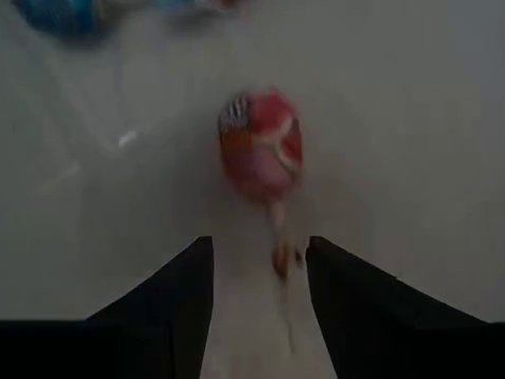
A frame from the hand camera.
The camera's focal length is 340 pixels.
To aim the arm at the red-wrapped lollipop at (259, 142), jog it 0.003 m to the left and 0.034 m up.
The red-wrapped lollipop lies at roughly 0.101 m from the camera.
